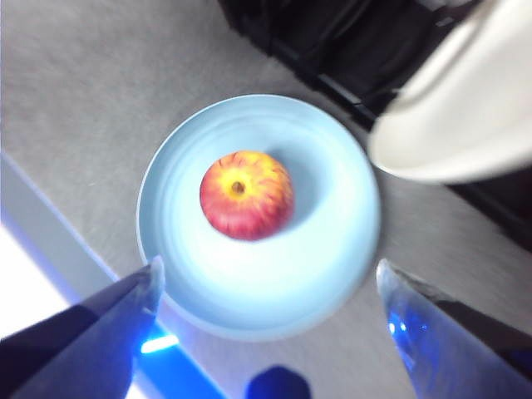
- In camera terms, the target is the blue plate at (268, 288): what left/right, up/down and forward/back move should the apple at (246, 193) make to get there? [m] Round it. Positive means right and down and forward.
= (0.01, 0.08, 0.05)
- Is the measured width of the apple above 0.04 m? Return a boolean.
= True
